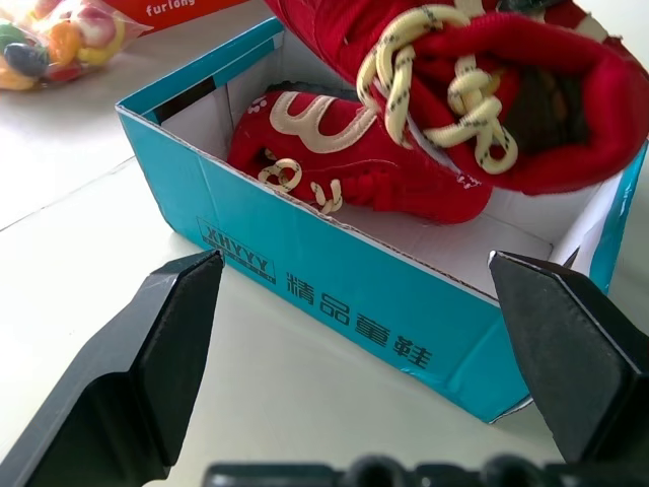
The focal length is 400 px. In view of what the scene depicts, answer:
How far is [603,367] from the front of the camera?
63mm

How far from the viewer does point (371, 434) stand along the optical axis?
0.573ft

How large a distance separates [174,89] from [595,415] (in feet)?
0.739

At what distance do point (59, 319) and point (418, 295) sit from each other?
191mm

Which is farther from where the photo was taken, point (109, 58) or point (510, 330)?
point (109, 58)

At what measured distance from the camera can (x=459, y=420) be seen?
179 millimetres

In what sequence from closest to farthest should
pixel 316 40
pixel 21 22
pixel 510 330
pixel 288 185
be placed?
1. pixel 510 330
2. pixel 316 40
3. pixel 288 185
4. pixel 21 22

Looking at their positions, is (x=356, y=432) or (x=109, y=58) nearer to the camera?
(x=356, y=432)

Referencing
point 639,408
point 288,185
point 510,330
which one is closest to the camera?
point 639,408

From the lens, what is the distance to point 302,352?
199mm

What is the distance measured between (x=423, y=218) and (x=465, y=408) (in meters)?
0.124

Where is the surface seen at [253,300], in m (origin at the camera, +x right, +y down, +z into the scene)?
(-0.037, 0.029, 0.218)

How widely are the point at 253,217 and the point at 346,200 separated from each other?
0.085 meters

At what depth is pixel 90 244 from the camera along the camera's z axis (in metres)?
0.251

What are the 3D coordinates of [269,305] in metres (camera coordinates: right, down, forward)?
(-0.028, 0.031, 0.216)

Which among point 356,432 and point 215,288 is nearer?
point 215,288

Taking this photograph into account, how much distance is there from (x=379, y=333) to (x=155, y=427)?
0.133 meters

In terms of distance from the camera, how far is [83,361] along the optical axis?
0.061 meters

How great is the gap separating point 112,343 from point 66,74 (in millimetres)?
409

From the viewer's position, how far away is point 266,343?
20.1 centimetres

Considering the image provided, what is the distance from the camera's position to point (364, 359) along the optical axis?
0.197m

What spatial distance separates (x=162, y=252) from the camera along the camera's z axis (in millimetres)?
243

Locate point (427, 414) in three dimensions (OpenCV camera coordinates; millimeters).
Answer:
(48, 75, 180)
